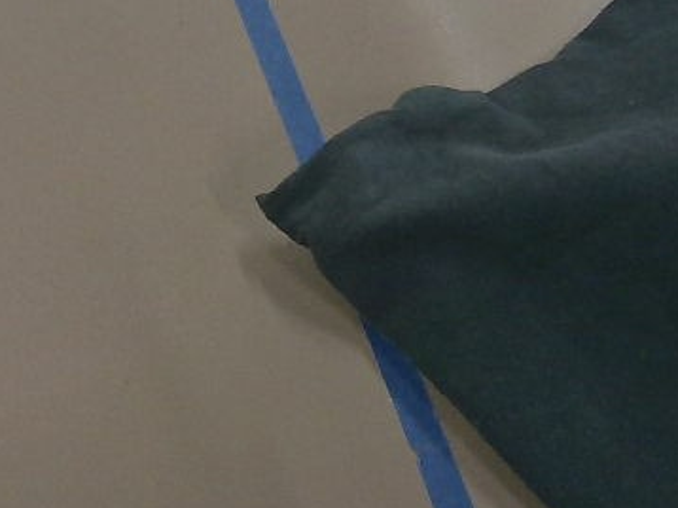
Operator: What's the as-the-crow-flies distance from the surface at (391, 461) to the surface at (644, 198)? (Unit: centimetres) Return JSON.
Robot: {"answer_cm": 10.1}
Operator: How far does the surface at (478, 131) sit from the surface at (542, 59)? (Unit: centimetres) Return JSON.
Robot: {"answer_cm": 4.5}
Operator: The surface at (574, 304): less than 10 cm from camera? Return JSON.
Robot: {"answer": false}
Operator: quick q: the surface at (391, 461) under 50 cm from the cam? Return JSON.
Robot: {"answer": true}
